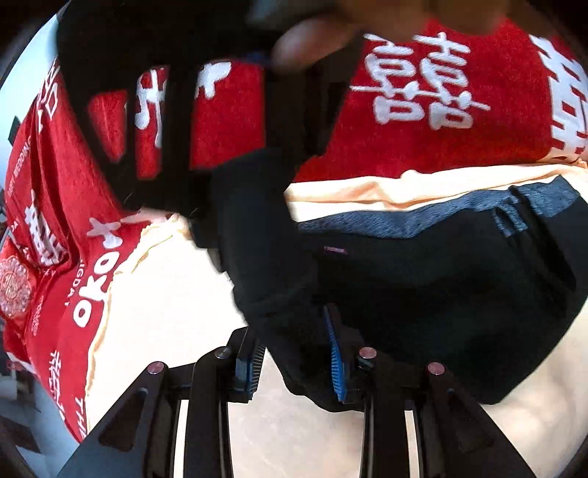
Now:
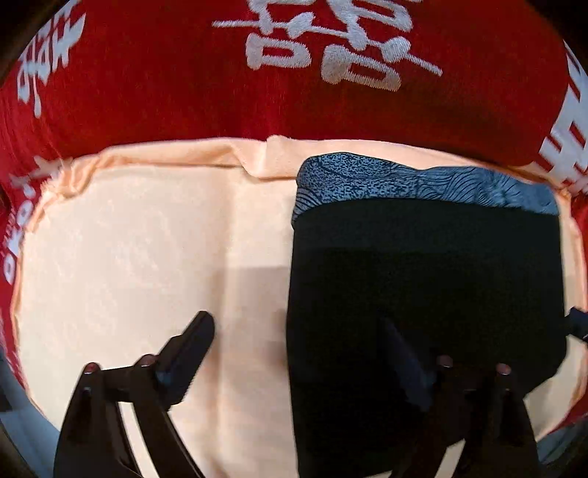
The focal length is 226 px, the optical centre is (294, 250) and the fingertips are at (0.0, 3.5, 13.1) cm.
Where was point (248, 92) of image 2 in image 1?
[379, 140]
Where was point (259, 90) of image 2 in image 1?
[388, 138]
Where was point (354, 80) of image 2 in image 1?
[448, 125]
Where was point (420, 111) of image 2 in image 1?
[485, 138]
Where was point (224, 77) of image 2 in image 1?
[358, 129]
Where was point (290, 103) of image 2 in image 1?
[412, 146]
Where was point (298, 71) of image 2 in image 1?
[416, 123]
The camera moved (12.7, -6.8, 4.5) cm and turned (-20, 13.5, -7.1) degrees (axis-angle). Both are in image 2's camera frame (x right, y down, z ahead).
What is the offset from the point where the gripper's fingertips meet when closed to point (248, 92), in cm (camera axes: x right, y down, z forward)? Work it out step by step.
Same point in image 1: (379, 140)
Lens distortion: too large to triangulate
Depth: about 16.7 cm
Right of the camera: about -4.2 cm
Down from the camera: about -14.4 cm
Offset = (right, down, depth) - fingertips = (-4.2, -14.4, 16.7) - (0.0, 3.5, 13.1) = (-4.2, -17.9, 3.6) cm
If I closed now, would that point be between the fingertips? no
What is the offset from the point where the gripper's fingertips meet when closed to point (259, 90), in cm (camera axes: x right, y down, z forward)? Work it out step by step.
Same point in image 1: (388, 138)
Lens distortion: too large to triangulate
Depth: about 16.5 cm
Right of the camera: about -3.1 cm
Down from the camera: about -14.4 cm
Offset = (right, down, depth) - fingertips = (-3.1, -14.4, 16.5) - (0.0, 3.5, 13.1) = (-3.1, -17.9, 3.4) cm
If I closed now, would that point be between the fingertips? no
